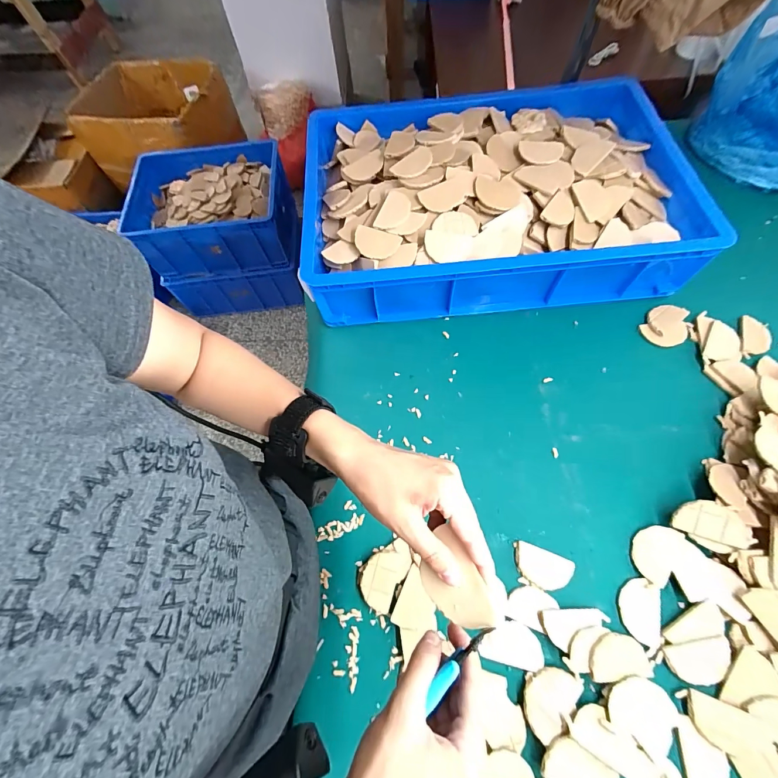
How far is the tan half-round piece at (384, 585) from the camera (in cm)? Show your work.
Opposite edges: (407, 554), (378, 615)
True size: about 8.5 cm
Size in pixels = sqrt((407 - 378)^2 + (615 - 554)^2) = 68 px
Focal length: about 360 px
Distance = focal length * true size / size in pixels = 360 * 8.5 / 68 = 45.0 cm
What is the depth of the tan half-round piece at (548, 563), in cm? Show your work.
Opposite edges: (513, 545), (574, 571)
True size: about 8.2 cm
Size in pixels = sqrt((574 - 513)^2 + (571 - 545)^2) = 66 px
Distance = focal length * true size / size in pixels = 360 * 8.2 / 66 = 44.7 cm
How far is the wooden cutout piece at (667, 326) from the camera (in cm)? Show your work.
Opposite edges: (638, 326), (689, 326)
True size: about 8.3 cm
Size in pixels = 689 - 638 = 51 px
Distance = focal length * true size / size in pixels = 360 * 8.3 / 51 = 58.6 cm
